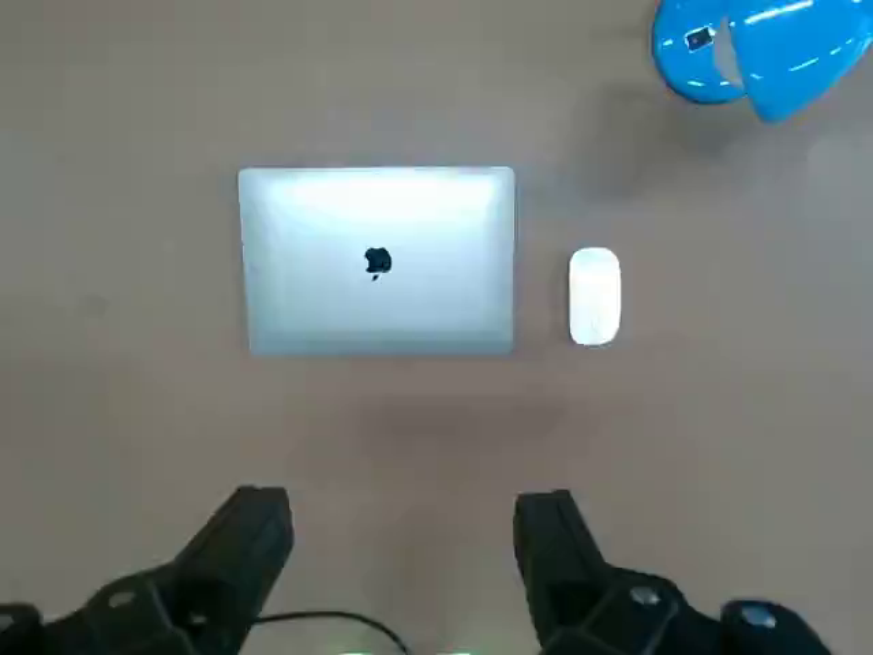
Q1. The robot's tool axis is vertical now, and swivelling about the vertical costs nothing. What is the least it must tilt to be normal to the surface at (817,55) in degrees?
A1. 23

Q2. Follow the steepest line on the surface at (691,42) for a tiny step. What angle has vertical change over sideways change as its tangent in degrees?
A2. 17

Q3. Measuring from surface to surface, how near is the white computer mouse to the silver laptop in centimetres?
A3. 6.2

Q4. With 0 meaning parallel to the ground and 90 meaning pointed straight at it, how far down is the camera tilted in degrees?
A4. 81

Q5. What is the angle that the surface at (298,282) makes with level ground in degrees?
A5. 2

